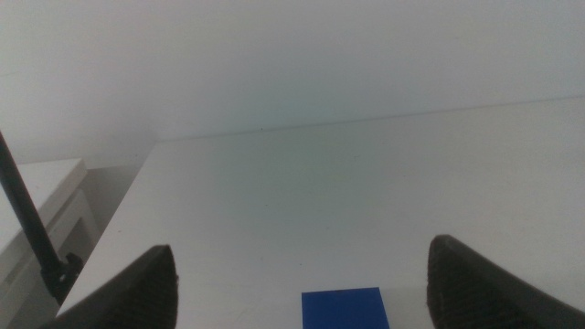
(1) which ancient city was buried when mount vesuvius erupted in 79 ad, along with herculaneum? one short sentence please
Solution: pompeii was buried along with herculaneum.
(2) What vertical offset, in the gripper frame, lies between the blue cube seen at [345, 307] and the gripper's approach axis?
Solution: Around 10.2 cm down, I think.
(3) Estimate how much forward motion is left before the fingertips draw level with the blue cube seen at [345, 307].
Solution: Approx. 10.8 cm.
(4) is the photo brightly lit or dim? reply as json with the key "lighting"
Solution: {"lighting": "dim"}
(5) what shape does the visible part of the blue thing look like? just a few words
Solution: roughly rectangular, with straight edges
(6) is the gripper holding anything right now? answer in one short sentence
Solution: no, the gripper doesn't seem to be holding anything.
